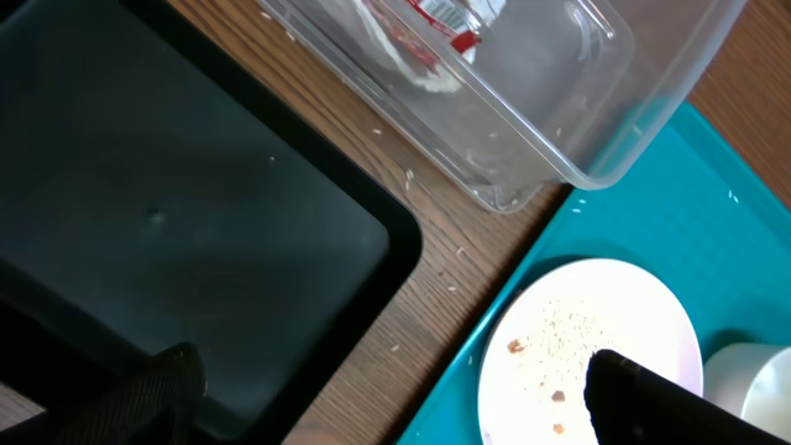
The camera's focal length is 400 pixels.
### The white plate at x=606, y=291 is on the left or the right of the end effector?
Right

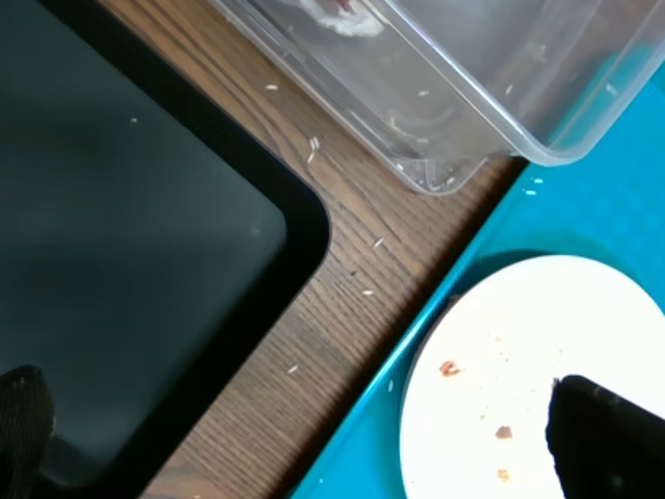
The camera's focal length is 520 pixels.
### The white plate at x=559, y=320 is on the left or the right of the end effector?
Right

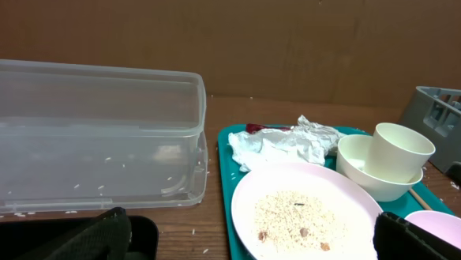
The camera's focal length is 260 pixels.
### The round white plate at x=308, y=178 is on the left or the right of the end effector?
Right

